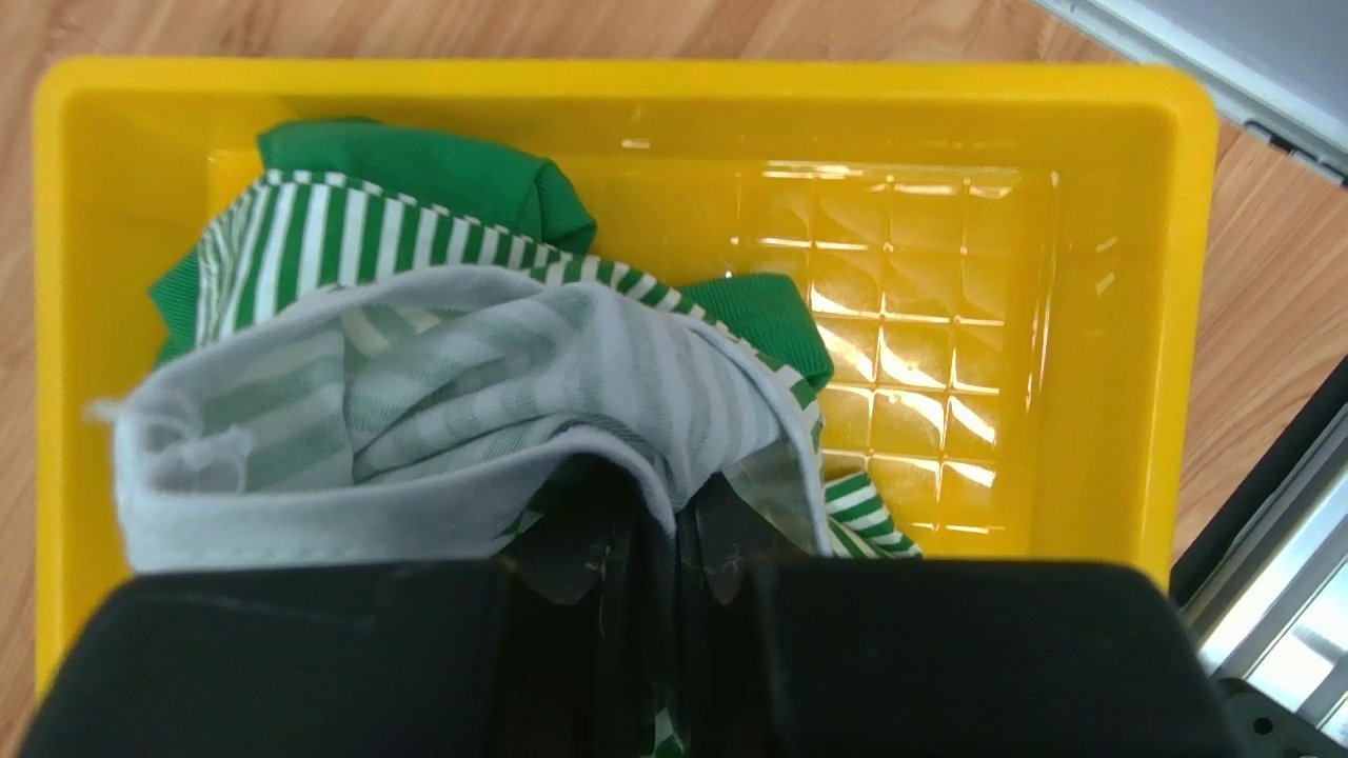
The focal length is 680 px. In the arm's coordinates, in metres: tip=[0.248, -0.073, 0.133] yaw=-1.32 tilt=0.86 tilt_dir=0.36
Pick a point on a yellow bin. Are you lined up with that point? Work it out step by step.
Yellow bin: pixel (971, 198)
Spot straight below the gripper: (705, 413)
Offset right in the image: about 0.098 m
Offset up in the image: about 0.078 m
Image right, in the arm's axes = (cos(yaw), sin(yaw)) = (cos(-1.32), sin(-1.32)) = (0.248, -0.969)
Image up, in the arm's axes = (-sin(yaw), cos(yaw)) = (0.969, 0.248)
Move = offset right * image right + offset up * image up = 0.098 * (0.248, -0.969) + 0.078 * (0.969, 0.248) = (0.100, -0.076) m
Goal = tip + move = (0.248, -0.073) + (0.100, -0.076) = (0.348, -0.149) m
Distance to move = sqrt(0.100^2 + (-0.076)^2) = 0.126 m
Lined up (within 0.02 m)? 0.126 >= 0.02, so no
